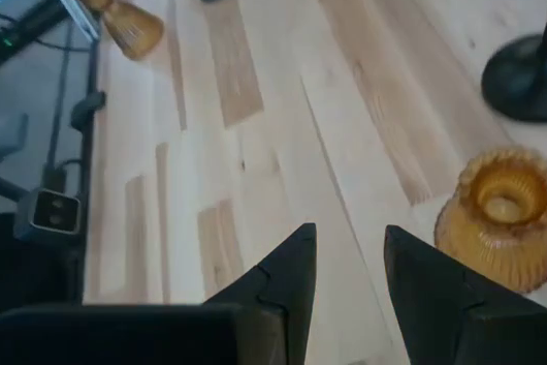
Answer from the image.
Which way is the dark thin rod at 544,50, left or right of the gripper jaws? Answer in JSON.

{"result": "right"}

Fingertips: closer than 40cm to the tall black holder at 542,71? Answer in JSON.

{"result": true}

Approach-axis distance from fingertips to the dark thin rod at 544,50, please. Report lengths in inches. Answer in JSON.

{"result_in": 4.8}

